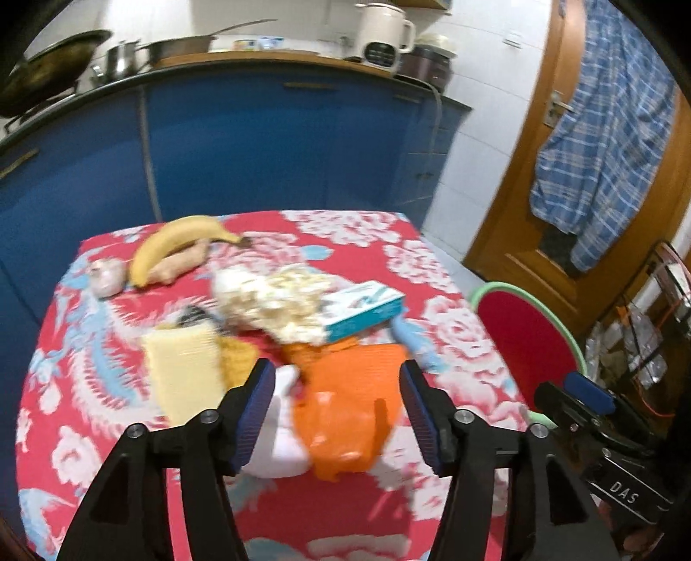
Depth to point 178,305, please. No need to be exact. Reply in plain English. Seen from the camera, point 178,305 lies at a depth of 0.24 meters.
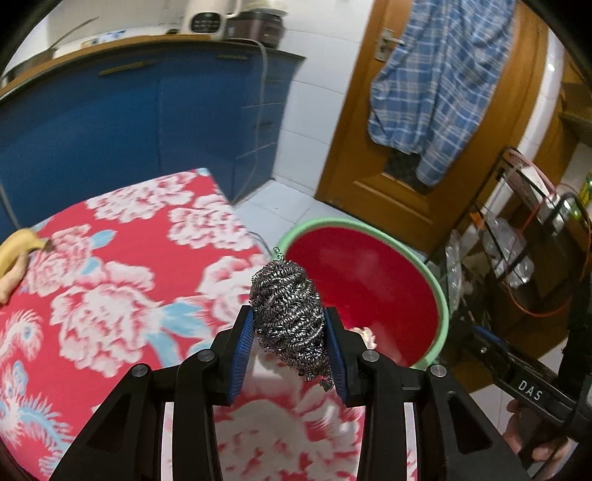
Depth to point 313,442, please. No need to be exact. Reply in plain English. Seen from the camera, point 313,442 lies at a depth of 0.13 meters.
